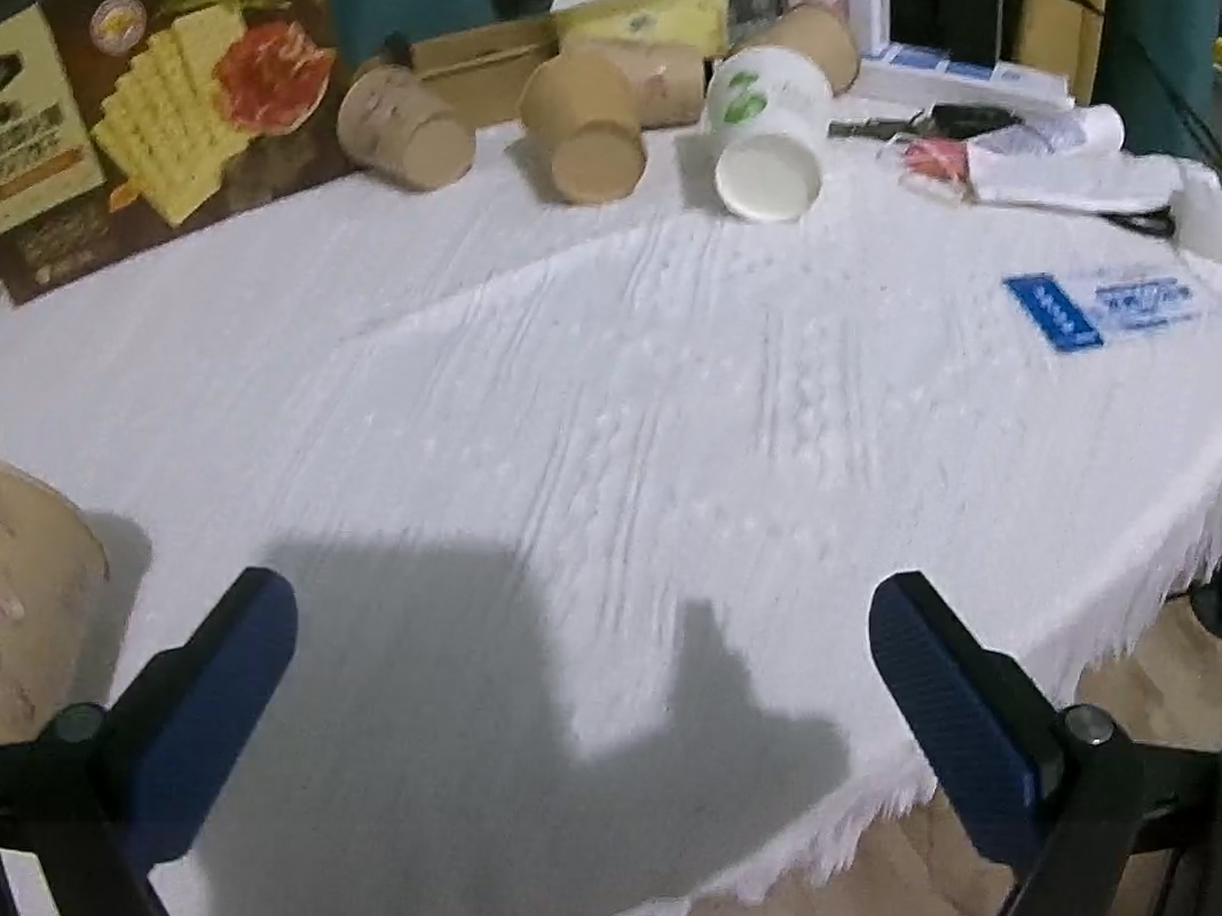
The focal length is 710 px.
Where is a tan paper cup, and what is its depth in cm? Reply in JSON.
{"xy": [577, 108], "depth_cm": 36.5}
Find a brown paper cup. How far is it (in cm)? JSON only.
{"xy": [399, 128], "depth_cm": 41.3}
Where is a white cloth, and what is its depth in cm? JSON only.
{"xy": [583, 484], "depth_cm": 23.4}
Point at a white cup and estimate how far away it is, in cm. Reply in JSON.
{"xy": [769, 97], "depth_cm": 32.3}
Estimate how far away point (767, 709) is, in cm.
16.4
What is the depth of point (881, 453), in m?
0.222
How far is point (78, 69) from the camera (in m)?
0.367
